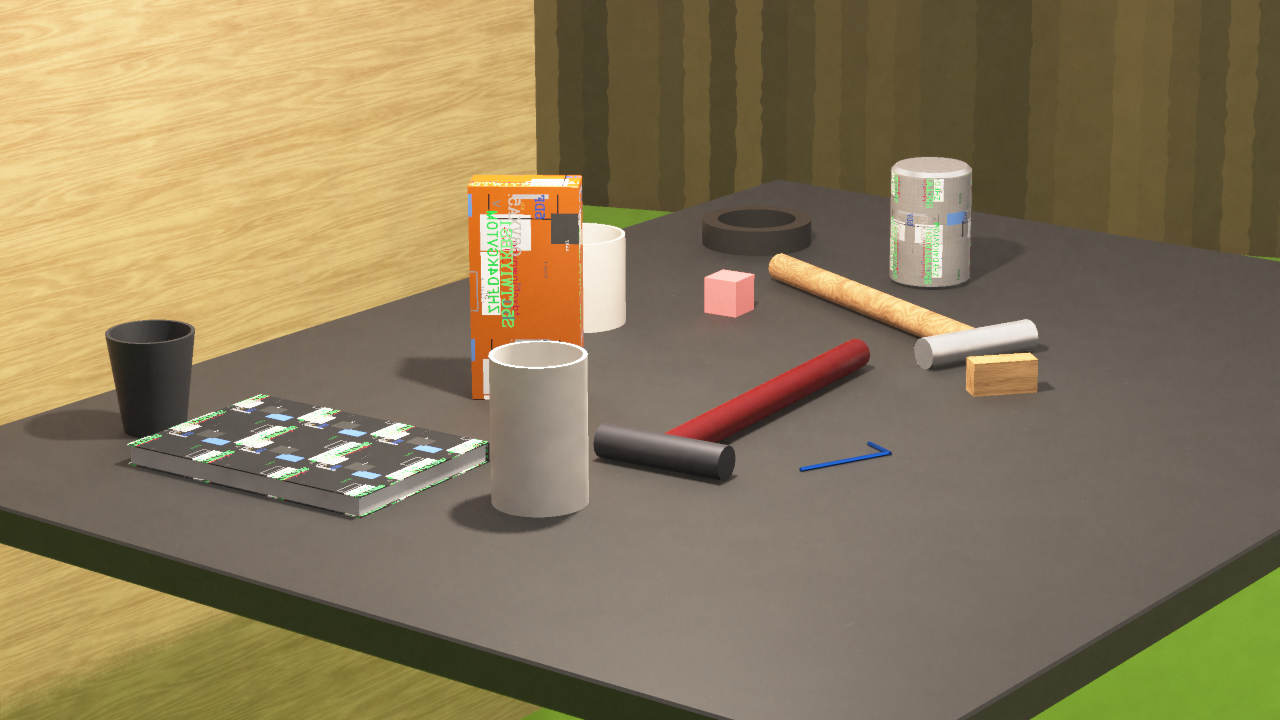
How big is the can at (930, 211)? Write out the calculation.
True span ≈ 12.1 cm
Edges: (929, 289), (932, 157)
Span in pixels = sqrt((932 - 929)^2 + (289 - 157)^2) = 132 px
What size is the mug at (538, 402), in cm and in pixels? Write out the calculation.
True span ≈ 13.2 cm
Edges: (538, 341), (540, 516)
Span in pixels = sqrt((540 - 538)^2 + (516 - 341)^2) = 175 px
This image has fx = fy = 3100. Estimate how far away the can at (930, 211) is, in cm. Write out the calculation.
Depth = focal length * true span / span in pixels = 3100 * 12.1 / 132 = 284.2 cm
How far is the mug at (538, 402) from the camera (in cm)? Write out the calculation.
Depth = focal length * true span / span in pixels = 3100 * 13.2 / 175 = 233.8 cm
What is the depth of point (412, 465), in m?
2.309
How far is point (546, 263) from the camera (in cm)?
248.7
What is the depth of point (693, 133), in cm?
600.4
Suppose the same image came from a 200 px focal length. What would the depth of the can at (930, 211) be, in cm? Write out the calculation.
Depth = focal length * true span / span in pixels = 200 * 12.1 / 132 = 18.3 cm
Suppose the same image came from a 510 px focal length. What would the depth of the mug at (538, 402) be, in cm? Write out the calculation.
Depth = focal length * true span / span in pixels = 510 * 13.2 / 175 = 38.5 cm
